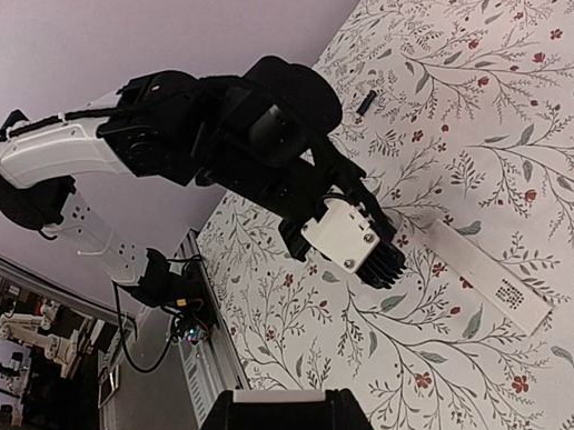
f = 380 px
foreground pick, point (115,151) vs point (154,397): Point (115,151)
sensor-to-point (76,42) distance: 23.9 inches
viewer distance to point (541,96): 12.2 inches
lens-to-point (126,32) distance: 25.1 inches
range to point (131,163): 11.4 inches
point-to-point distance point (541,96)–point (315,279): 13.1 inches
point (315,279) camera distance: 18.3 inches
